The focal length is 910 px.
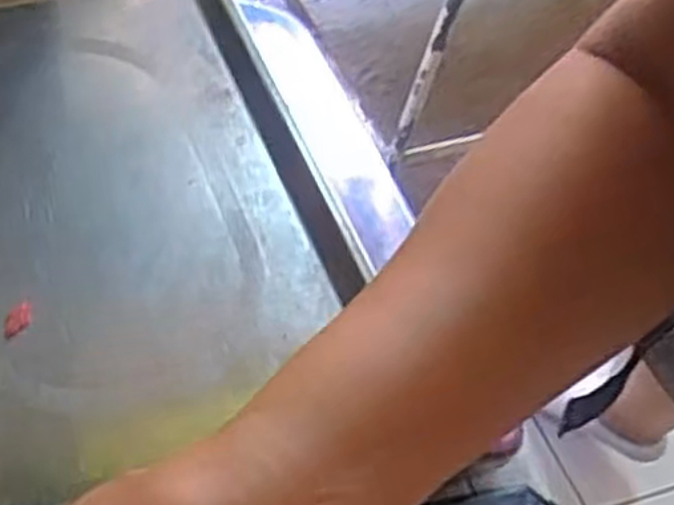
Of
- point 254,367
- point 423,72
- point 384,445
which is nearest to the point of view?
point 384,445

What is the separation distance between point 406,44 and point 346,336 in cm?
162.4

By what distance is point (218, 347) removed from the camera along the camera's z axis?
0.419m

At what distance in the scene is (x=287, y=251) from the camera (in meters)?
0.452

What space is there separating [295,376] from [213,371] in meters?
0.120

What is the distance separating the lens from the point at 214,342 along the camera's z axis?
42.0 centimetres

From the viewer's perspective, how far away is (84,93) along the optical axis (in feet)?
1.559

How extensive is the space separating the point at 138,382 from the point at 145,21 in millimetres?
217

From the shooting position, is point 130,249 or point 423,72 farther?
point 423,72

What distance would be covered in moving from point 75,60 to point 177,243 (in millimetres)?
126

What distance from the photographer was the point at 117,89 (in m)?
0.480

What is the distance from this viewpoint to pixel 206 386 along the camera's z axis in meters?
0.409

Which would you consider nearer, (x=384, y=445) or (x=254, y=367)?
(x=384, y=445)

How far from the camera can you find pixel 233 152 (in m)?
0.476

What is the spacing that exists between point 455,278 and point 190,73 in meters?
0.235

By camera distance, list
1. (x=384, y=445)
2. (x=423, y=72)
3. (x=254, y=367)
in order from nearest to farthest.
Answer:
1. (x=384, y=445)
2. (x=254, y=367)
3. (x=423, y=72)

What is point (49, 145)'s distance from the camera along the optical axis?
17.92 inches

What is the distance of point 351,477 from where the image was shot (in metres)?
0.294

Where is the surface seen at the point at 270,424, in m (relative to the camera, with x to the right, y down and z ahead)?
(-0.022, 0.053, 0.291)

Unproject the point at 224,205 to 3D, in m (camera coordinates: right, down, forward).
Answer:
(-0.058, -0.024, 0.461)

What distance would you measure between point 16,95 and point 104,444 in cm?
20.0

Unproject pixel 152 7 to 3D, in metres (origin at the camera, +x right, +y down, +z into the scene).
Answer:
(-0.107, -0.143, 0.511)
